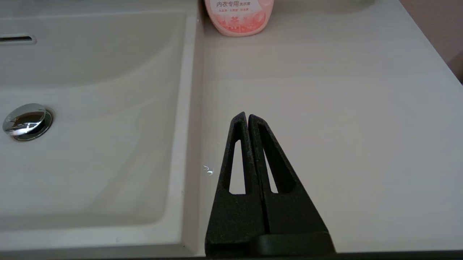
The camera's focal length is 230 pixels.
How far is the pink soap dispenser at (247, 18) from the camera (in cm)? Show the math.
Actual span ≈ 9.5 cm
Edges: (210, 18), (269, 18)
Apparent span = 269 − 210 = 59 px
Depth = focal length × actual span ÷ apparent span = 230 × 9.5 ÷ 59 = 37.0 cm
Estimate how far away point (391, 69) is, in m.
0.35
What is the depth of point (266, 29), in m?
0.41
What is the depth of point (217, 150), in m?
0.29
